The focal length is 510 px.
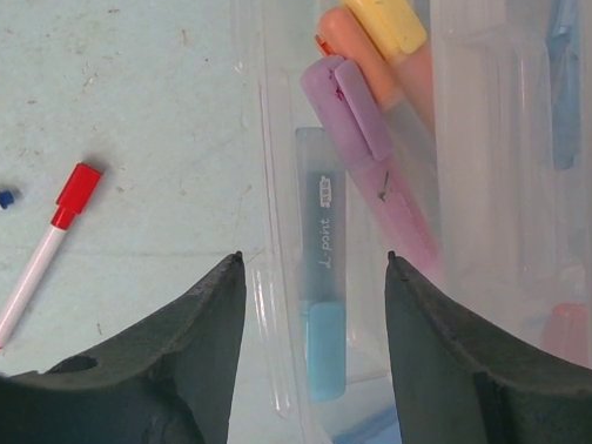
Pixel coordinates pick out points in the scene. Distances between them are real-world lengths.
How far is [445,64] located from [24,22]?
21.1 cm

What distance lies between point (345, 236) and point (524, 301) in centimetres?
7.7

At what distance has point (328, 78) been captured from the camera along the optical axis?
7.66 inches

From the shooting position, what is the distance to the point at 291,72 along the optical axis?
0.29 metres

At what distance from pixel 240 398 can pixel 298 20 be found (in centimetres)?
22.5

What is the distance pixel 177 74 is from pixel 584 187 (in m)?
0.22

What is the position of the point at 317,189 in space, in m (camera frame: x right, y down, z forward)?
(0.009, -0.014, 0.210)

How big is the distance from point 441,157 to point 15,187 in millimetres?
211

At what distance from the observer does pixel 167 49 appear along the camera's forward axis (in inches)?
10.80

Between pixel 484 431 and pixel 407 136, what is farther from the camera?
pixel 407 136

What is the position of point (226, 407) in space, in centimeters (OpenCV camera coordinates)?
(-1.5, 4.1, 11.4)

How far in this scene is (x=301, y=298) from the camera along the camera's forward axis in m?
0.22

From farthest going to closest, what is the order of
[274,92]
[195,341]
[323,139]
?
[274,92]
[323,139]
[195,341]

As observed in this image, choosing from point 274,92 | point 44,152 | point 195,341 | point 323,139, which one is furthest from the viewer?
point 274,92

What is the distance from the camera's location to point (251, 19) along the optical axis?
0.932 ft

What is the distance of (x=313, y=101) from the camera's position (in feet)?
0.66

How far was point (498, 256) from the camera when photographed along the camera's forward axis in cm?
17.5

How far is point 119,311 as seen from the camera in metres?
0.28

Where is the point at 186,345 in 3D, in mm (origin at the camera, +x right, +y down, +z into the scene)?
(-18, 20, 84)

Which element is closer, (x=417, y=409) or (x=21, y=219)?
(x=417, y=409)

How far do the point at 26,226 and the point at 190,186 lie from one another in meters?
0.09

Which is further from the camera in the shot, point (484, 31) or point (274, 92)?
point (274, 92)

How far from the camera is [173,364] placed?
0.249 feet
